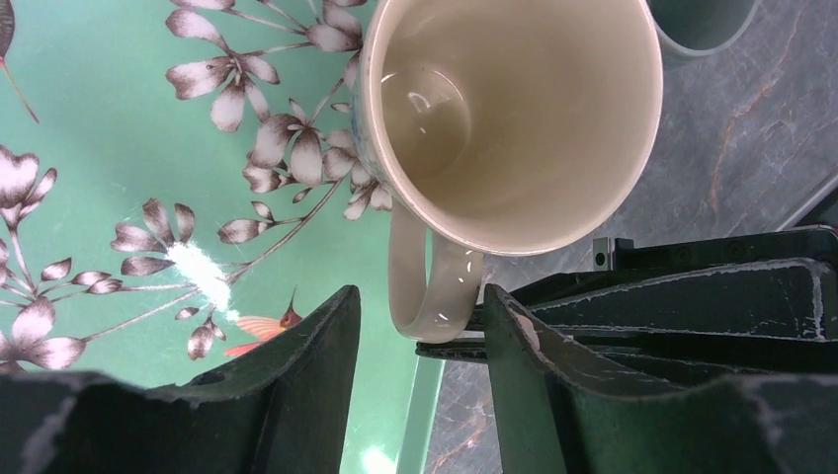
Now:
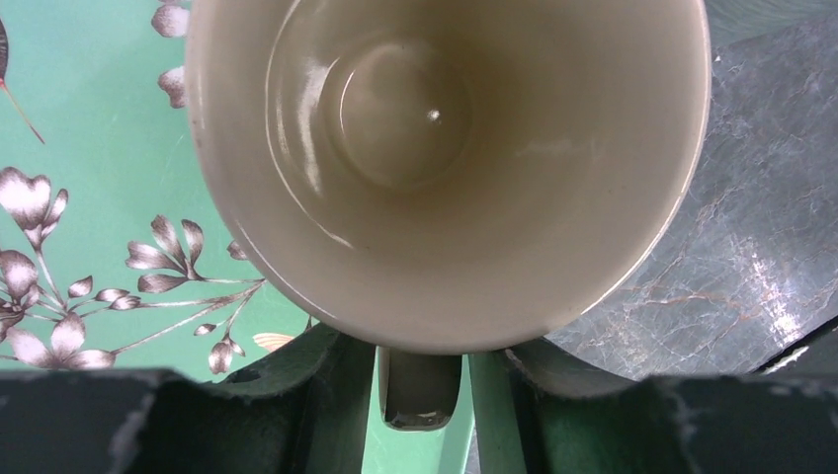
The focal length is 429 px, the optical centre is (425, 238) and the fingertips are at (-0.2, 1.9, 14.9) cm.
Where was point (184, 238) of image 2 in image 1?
[175, 221]
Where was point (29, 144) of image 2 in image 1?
[21, 123]
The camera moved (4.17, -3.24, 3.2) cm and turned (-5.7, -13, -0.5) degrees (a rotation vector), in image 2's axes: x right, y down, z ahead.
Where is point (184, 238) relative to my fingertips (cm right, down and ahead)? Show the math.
Match in image 1: (175, 221)
Lens distortion: small
Without the rotation = (175, 221) rotated by (5.7, 13, 0.5) degrees = (291, 180)
Shift in x = 291 - 184 = 107 px
Pixels from centre = 291 - 425 = -134 px
Depth = (focal length * move right - pixels from centre * move ahead) / shift = (429 * 4.17 - (-134) * 3.2) / 107 = (1788.93 - (-428.8)) / 107 = 2217.73 / 107 = 20.7 cm
Right of the camera ~ -11.8 cm
Down from the camera ~ 0.0 cm
From the fingertips = (right, down, depth) - fingertips = (-11.8, 0.0, 20.7) - (-0.2, 1.9, 14.9) = (-11.6, -1.9, 5.8) cm
Would the fingertips close on that exact spot? no
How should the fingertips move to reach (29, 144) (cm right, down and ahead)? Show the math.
Match in image 1: (21, 123)
Lens distortion: small
Without the rotation = (21, 123) rotated by (5.7, 13, 0.5) degrees = (167, 96)
Shift in x = 167 - 29 = 138 px
Pixels from centre = 167 - 425 = -258 px
Depth = (focal length * move right - pixels from centre * move ahead) / shift = (429 * 4.17 - (-258) * 3.2) / 138 = (1788.93 - (-825.6)) / 138 = 2614.53 / 138 = 18.9 cm
Right of the camera ~ -17.7 cm
Down from the camera ~ -4.2 cm
From the fingertips = (right, down, depth) - fingertips = (-17.7, -4.2, 18.9) - (-0.2, 1.9, 14.9) = (-17.5, -6.1, 4.0) cm
Would the fingertips close on that exact spot? no
